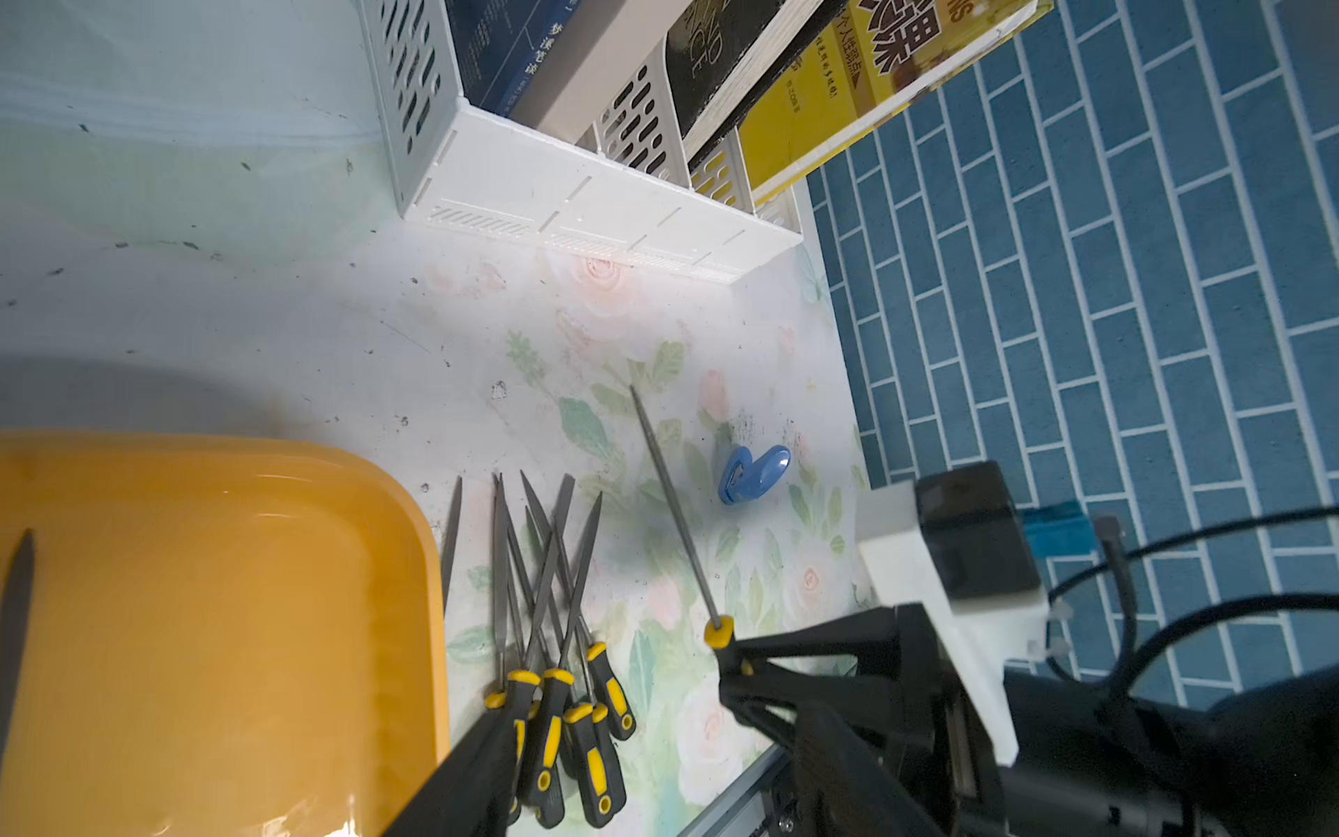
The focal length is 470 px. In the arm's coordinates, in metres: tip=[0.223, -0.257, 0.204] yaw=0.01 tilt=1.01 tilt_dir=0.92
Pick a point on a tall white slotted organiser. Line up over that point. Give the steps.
Tall white slotted organiser: at (481, 176)
Where the gripper would land: (412, 651)
Gap right in the picture ≈ 0.007 m
Gap up in the picture ≈ 0.228 m
Picture right, in the arm's axes = (cos(yaw), sin(yaw)) = (cos(0.01), sin(0.01)) = (1.000, 0.010)
Picture up, in the arm's axes = (-sin(yaw), cos(yaw)) = (-0.010, 1.000)
Move = gap right × picture right + gap up × picture up = 0.007 × (1.000, 0.010) + 0.228 × (-0.010, 1.000) = (0.005, 0.228) m
New position = tip + move = (0.223, -0.257) + (0.005, 0.228) = (0.228, -0.029) m
Distance to move = √(0.005² + 0.228²) = 0.228 m
Lined up before moving (within 0.02 m)? 0.228 ≥ 0.02, so no
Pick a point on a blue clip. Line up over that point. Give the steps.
Blue clip: at (746, 480)
Where the gripper would land: (412, 651)
Gap right in the picture ≈ 0.274 m
Gap up in the picture ≈ 0.107 m
Picture right, in the arm's axes = (cos(yaw), sin(yaw)) = (cos(0.01), sin(0.01)) = (1.000, 0.010)
Picture up, in the arm's axes = (-sin(yaw), cos(yaw)) = (-0.010, 1.000)
Move = gap right × picture right + gap up × picture up = 0.274 × (1.000, 0.010) + 0.107 × (-0.010, 1.000) = (0.273, 0.110) m
New position = tip + move = (0.223, -0.257) + (0.273, 0.110) = (0.496, -0.147) m
Distance to move = √(0.273² + 0.110²) = 0.294 m
Lined up before moving (within 0.02 m)? 0.294 ≥ 0.02, so no
